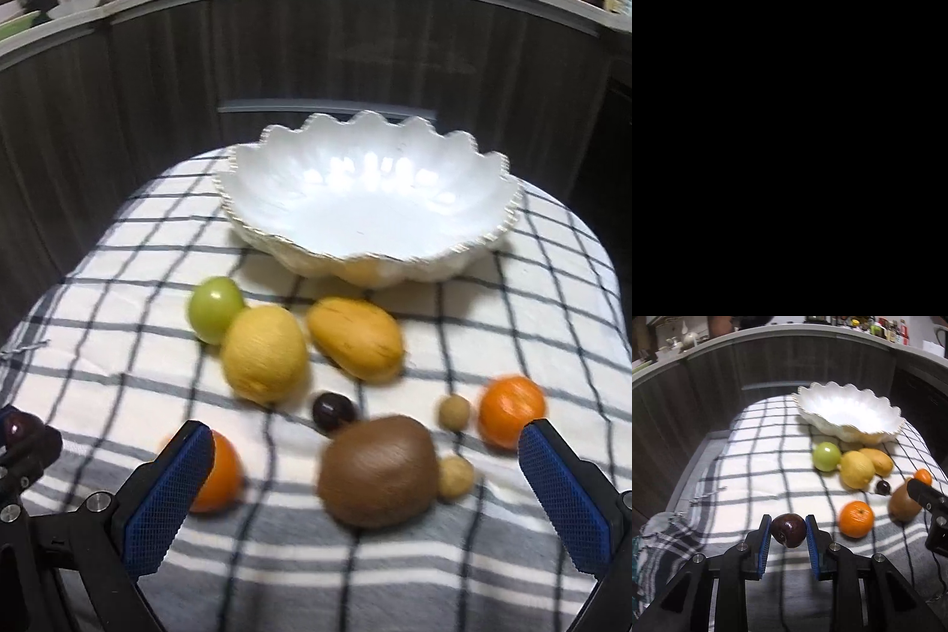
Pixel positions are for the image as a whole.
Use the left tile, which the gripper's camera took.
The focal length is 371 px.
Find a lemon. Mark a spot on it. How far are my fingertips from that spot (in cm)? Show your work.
Where the fingertips would meet: at (370, 417), depth: about 12.9 cm
Lemon: at (265, 362), depth: about 19.8 cm
Ahead = object depth - fingertip depth = 19.8 - 12.9 = 6.9 cm
Right of the fingertips: about -5.7 cm
Down from the fingertips: about -1.0 cm
Straight-line distance = sqrt(ahead^2 + right^2 + down^2) = sqrt(6.9^2 + (-5.7)^2 + (-1.0)^2) = 9.0 cm
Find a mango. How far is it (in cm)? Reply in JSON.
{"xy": [356, 347], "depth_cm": 22.9}
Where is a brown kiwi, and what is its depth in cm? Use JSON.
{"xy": [377, 479], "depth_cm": 15.6}
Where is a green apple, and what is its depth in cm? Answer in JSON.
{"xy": [215, 308], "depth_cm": 23.1}
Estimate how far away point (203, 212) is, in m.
0.37
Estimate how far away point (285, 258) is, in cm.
25.7
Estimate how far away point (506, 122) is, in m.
0.79
